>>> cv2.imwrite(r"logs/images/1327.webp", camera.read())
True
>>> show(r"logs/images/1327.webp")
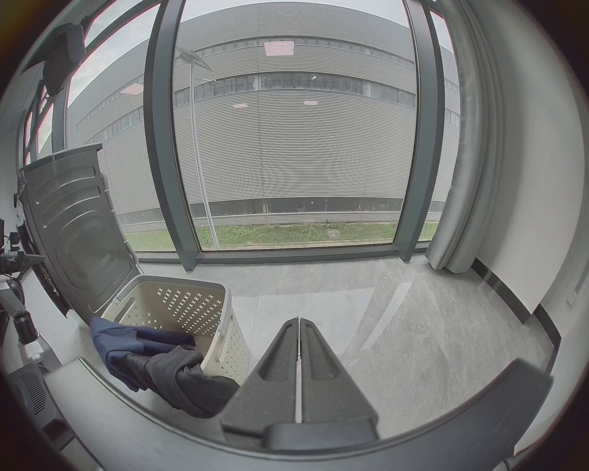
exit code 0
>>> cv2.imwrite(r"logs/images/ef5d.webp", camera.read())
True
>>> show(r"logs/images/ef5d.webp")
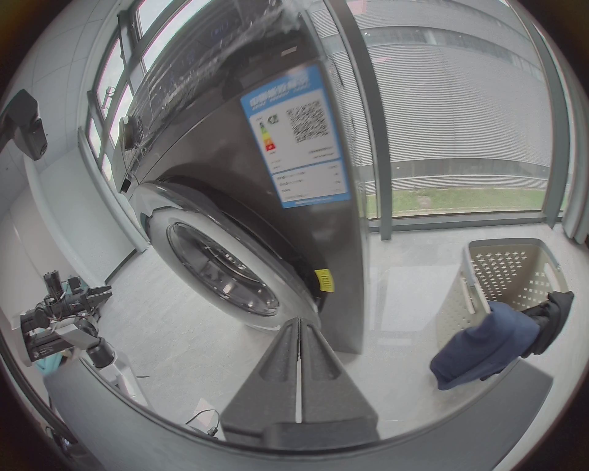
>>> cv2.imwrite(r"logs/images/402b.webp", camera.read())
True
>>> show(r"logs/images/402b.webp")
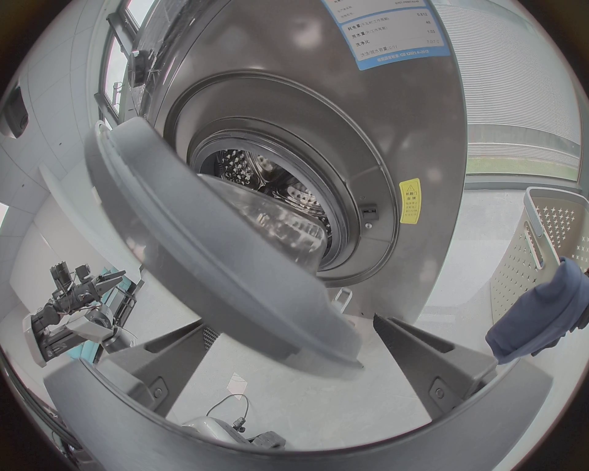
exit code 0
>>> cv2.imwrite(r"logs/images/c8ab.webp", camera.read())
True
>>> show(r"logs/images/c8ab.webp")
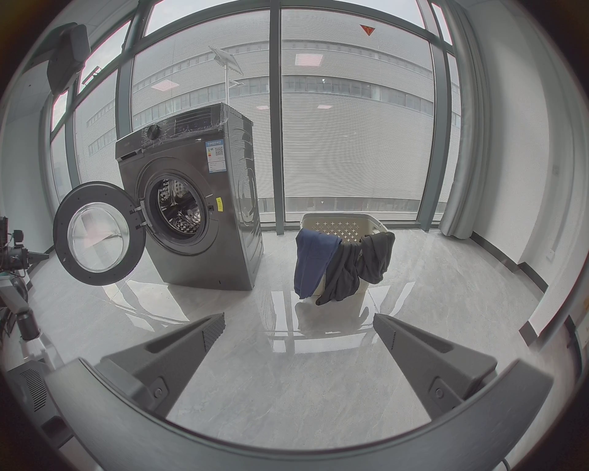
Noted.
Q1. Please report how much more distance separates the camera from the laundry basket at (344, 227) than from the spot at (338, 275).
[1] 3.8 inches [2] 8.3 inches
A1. 2

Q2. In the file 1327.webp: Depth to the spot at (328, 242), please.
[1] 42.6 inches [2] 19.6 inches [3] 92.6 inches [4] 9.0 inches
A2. 1

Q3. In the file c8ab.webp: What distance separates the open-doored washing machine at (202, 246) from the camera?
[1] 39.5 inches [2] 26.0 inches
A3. 2

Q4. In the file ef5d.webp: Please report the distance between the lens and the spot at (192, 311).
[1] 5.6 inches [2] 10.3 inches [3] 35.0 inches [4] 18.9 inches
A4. 3

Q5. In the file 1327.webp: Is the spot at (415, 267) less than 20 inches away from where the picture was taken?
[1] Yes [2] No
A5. 2

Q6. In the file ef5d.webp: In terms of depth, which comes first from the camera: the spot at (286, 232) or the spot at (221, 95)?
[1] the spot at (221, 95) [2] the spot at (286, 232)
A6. 1

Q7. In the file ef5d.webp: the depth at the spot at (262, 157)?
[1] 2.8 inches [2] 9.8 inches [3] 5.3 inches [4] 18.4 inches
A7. 3

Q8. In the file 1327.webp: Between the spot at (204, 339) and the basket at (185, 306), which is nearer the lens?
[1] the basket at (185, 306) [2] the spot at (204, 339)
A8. 1

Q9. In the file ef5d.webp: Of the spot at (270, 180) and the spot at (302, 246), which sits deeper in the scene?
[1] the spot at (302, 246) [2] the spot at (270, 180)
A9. 1

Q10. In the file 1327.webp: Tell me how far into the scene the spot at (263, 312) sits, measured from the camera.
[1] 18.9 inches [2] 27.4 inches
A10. 2

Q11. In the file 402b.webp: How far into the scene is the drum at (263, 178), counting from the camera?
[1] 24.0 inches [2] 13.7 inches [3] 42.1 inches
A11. 1

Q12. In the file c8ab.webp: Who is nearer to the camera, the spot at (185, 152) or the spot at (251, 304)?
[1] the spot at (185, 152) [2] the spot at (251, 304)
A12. 1

